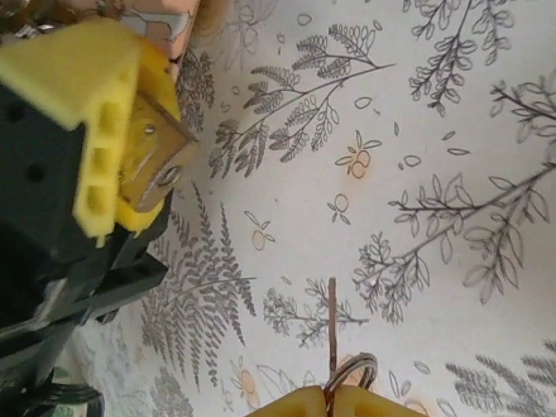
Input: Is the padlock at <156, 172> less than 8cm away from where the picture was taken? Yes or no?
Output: No.
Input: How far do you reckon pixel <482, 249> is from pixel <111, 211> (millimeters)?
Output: Approximately 109mm.
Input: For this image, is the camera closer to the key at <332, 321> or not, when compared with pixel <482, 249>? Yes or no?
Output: No.
